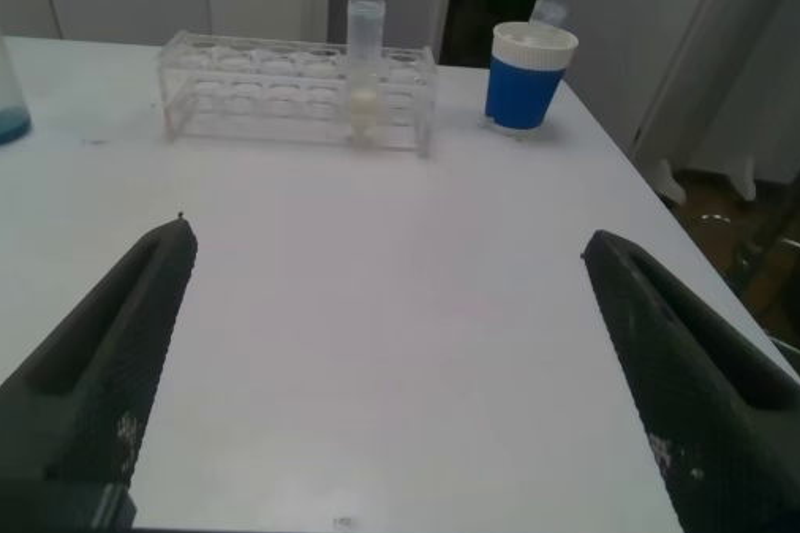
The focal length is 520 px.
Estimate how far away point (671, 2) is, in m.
1.33
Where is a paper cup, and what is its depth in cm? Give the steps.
Position in the image: (532, 46)
Opposite edges: (525, 129), (537, 23)
Span in the image = √((537 - 525)² + (129 - 23)²) = 107 px
Actual span ≈ 9.8 cm
Depth = focal length · actual span / span in the image = 520 · 9.8 / 107 = 47.6 cm
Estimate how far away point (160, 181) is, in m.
0.41
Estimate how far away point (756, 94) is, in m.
1.66
